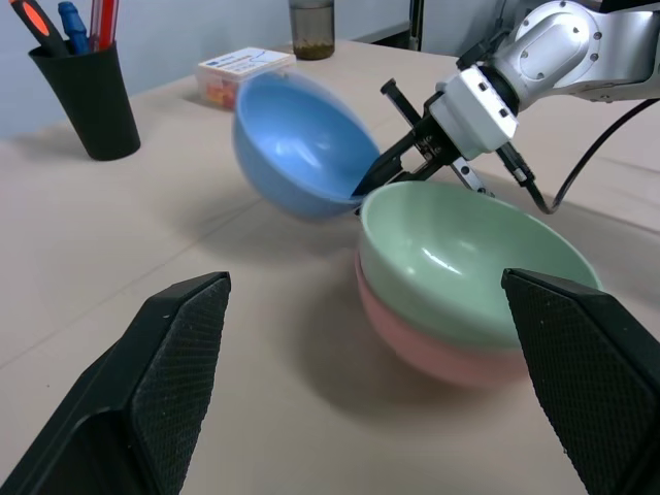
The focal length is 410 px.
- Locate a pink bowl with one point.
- (434, 345)
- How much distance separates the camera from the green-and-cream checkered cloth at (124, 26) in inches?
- I can't tell, because I don't see any green-and-cream checkered cloth.
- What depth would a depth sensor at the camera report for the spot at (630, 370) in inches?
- About 2.4 inches.
